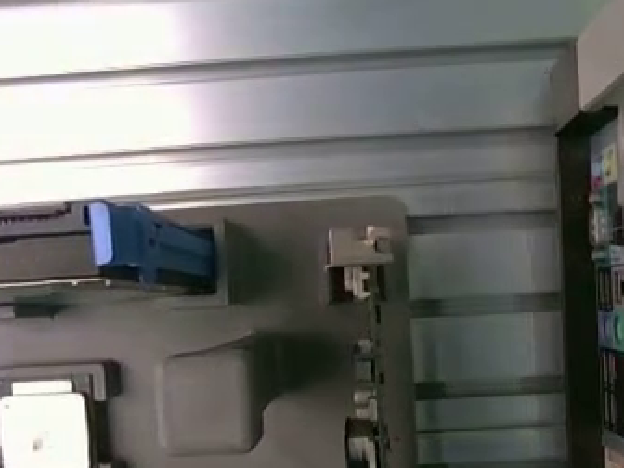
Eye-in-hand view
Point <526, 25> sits 14.0 inches from the camera.
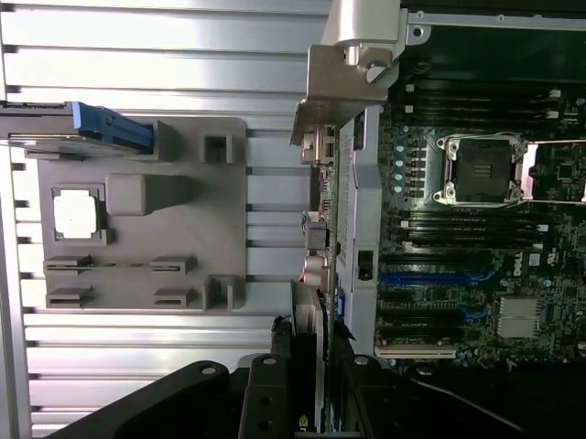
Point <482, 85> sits 14.3 inches from the camera.
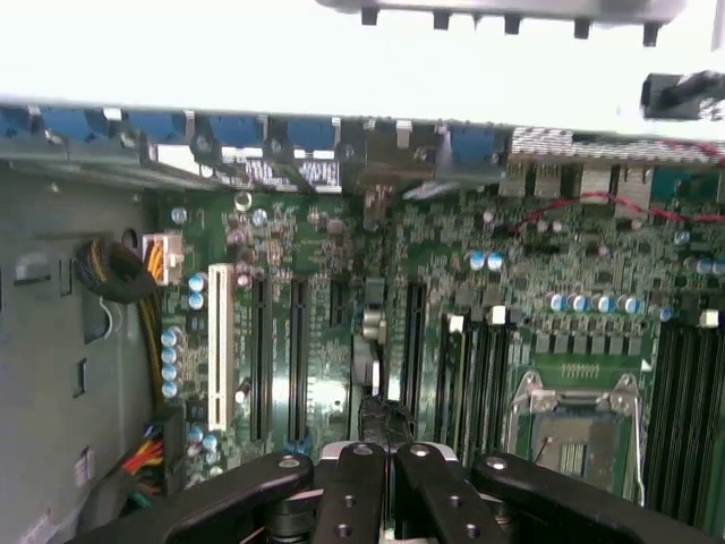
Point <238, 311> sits 9.4 inches from the camera.
